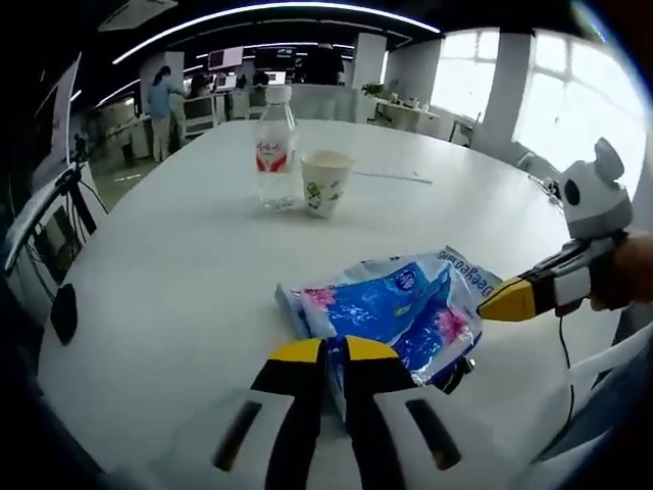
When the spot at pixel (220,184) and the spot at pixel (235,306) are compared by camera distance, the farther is the spot at pixel (220,184).
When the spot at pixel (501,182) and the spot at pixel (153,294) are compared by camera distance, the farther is the spot at pixel (501,182).
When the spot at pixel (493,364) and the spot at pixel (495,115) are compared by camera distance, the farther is the spot at pixel (495,115).
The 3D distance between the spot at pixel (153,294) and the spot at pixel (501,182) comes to 39.4 inches.
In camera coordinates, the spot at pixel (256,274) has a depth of 8.8 inches.
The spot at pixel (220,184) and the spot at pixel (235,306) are 10.9 inches apart.
